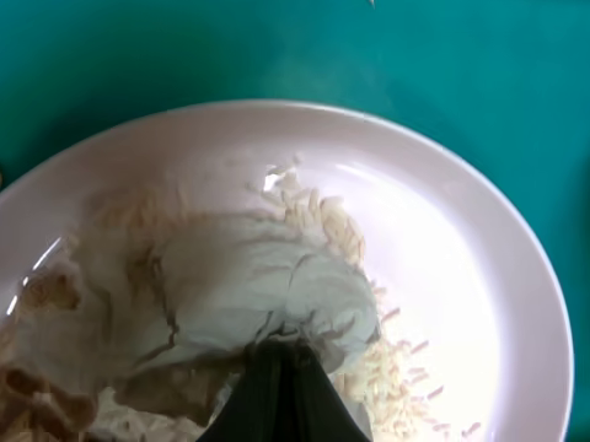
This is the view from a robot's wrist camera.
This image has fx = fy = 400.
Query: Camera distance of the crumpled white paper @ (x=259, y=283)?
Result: 10.6 cm
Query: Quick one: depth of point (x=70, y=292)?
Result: 10.6 cm
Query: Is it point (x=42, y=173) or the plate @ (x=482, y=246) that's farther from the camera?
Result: the plate @ (x=482, y=246)
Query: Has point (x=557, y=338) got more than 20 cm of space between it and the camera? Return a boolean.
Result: false
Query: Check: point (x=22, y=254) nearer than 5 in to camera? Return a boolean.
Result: true
